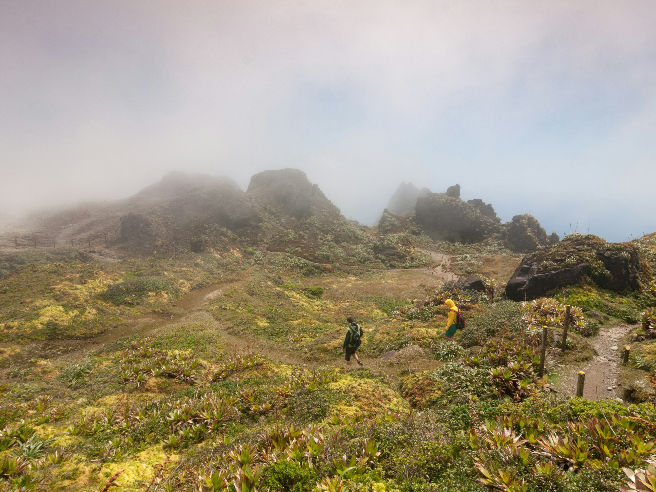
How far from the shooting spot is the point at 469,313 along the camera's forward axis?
13703mm

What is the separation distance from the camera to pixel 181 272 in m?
28.4

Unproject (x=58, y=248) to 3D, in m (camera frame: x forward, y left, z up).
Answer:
(34.32, 34.19, -0.31)

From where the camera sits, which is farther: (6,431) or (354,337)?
(354,337)

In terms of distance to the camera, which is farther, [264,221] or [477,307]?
[264,221]

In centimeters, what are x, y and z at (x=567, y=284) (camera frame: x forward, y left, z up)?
(1354, -1231, -198)

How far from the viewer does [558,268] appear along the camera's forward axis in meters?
14.1

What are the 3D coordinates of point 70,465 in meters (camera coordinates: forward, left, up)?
(5.53, 5.27, -4.50)

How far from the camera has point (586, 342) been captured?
9.03 metres

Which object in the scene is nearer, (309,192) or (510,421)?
(510,421)

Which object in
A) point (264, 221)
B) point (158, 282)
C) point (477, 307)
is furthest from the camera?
point (264, 221)

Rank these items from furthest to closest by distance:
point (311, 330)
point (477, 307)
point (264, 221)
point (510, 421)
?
point (264, 221) > point (311, 330) > point (477, 307) > point (510, 421)

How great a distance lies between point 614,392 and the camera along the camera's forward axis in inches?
262

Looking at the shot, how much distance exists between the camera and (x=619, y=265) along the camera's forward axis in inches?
530

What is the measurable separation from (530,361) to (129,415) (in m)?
11.2

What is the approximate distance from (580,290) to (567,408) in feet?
37.0

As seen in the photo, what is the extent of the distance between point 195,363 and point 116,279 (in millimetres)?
16742

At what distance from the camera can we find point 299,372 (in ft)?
31.9

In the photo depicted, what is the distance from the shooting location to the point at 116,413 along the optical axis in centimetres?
769

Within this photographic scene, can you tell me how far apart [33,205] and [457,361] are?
84.2 meters

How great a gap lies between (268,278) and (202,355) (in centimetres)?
1956

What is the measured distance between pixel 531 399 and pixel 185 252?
40.1 metres

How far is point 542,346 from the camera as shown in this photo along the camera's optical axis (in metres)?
6.62
